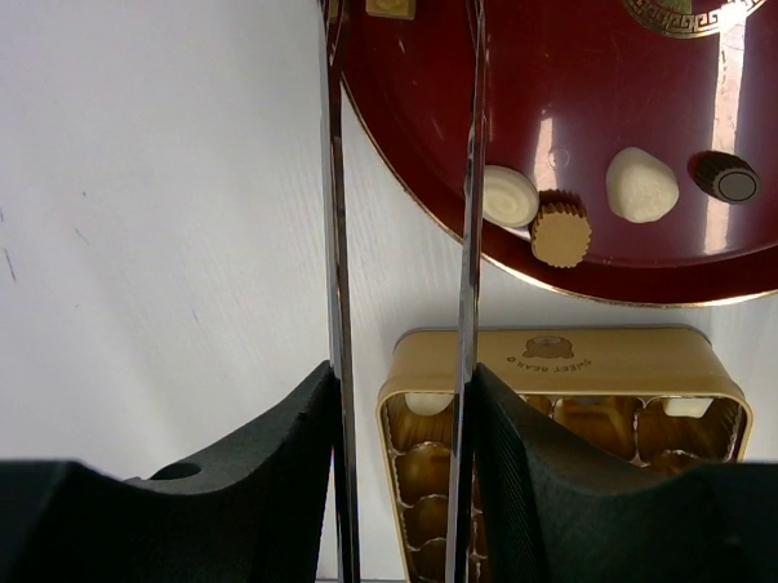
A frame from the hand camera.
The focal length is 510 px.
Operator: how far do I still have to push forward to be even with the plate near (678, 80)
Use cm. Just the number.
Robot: 13.3
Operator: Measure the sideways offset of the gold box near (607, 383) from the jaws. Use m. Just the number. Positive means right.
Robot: 0.096
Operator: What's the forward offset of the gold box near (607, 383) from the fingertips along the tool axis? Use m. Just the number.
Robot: 0.046
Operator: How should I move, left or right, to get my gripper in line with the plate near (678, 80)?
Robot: right
